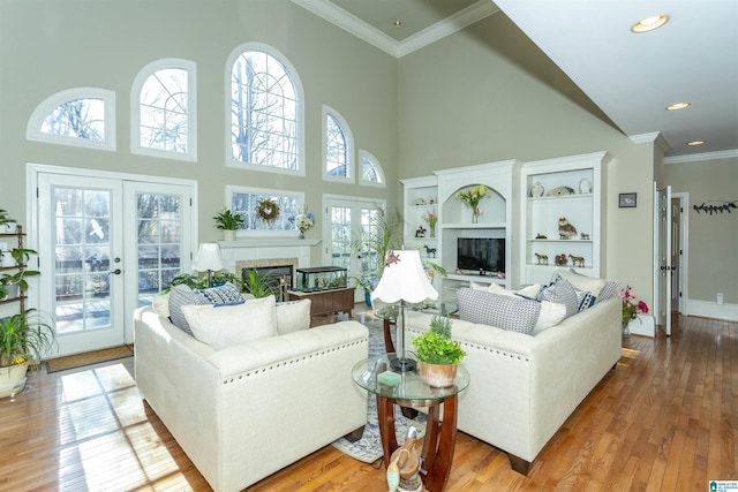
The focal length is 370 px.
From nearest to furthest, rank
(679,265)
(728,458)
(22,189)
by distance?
(728,458) → (22,189) → (679,265)

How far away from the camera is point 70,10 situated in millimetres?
3869

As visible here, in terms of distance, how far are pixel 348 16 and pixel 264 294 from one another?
4.97m

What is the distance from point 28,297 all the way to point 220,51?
12.1ft

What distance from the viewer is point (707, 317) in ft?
18.6

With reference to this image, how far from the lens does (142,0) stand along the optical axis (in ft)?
14.3

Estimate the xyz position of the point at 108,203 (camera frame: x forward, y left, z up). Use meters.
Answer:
(4.18, 2.94, 0.48)

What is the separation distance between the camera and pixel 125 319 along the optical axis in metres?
4.34

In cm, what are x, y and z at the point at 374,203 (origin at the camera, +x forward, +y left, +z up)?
(712, -10, 82)

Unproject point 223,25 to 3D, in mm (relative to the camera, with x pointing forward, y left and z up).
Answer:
(5027, 1982, 2993)

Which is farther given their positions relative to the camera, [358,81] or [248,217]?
[358,81]

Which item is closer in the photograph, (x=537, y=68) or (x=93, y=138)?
(x=93, y=138)

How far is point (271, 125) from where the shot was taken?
5.70 m

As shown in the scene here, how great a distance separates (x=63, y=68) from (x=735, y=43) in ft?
18.9

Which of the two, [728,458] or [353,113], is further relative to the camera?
[353,113]

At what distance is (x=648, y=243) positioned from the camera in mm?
4703

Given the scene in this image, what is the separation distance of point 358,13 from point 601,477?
699 centimetres

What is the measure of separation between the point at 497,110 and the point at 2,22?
20.0 ft

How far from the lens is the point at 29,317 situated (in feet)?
12.3

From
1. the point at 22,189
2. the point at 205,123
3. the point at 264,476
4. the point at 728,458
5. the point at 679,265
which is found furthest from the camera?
the point at 679,265

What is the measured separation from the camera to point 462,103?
6465 mm

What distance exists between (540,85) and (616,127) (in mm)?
1257

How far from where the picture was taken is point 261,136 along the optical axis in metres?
5.58
